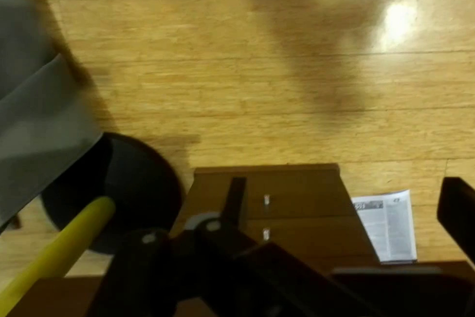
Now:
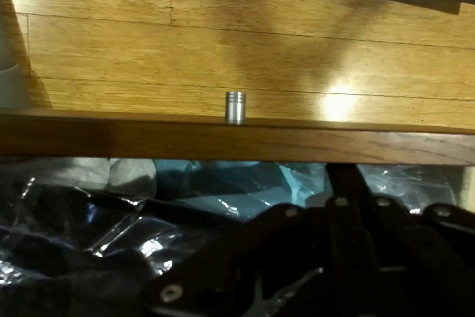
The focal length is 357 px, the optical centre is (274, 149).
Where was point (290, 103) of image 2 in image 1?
[330, 68]
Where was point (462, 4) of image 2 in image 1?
out of view
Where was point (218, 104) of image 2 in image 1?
[255, 75]
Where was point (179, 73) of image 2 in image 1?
[212, 47]
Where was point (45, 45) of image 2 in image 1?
[80, 30]
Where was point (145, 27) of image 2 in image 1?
[173, 0]
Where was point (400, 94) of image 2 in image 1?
[455, 48]
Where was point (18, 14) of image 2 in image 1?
[50, 1]
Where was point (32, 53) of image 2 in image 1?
[71, 40]
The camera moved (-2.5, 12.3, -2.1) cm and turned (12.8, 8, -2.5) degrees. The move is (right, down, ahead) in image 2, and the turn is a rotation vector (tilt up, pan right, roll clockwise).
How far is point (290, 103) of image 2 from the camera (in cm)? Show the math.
Same point in image 1: (330, 68)
Lens distortion: small
Without the rotation = (330, 68) rotated by (-12.8, -8, 2.5) degrees = (280, 151)
Disparity in y = 151 - 103 = 48 px
Pixels from centre = 151 - 149 = 2 px
Depth = (focal length * move down - pixels from centre * move ahead) / disparity = (357 * 12.3 - 2 * (-2.1)) / 48 = (4391.1 - (-4.2)) / 48 = 4395.3 / 48 = 91.6 cm
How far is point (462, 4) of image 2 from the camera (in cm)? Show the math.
Same point in image 1: out of view, so can't triangulate
Depth ≈ 93.6 cm
